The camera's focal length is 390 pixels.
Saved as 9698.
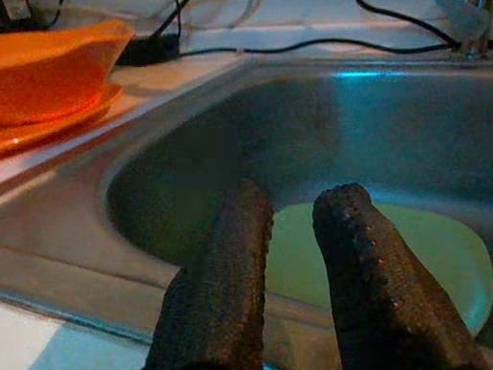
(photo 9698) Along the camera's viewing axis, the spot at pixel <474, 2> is 375 mm out.
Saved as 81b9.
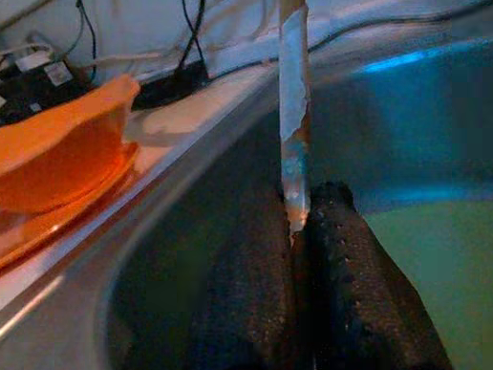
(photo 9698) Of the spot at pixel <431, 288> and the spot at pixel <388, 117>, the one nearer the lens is the spot at pixel <431, 288>.
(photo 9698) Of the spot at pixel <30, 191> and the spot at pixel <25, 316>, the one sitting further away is the spot at pixel <30, 191>.
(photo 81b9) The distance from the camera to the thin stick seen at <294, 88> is 96 mm.
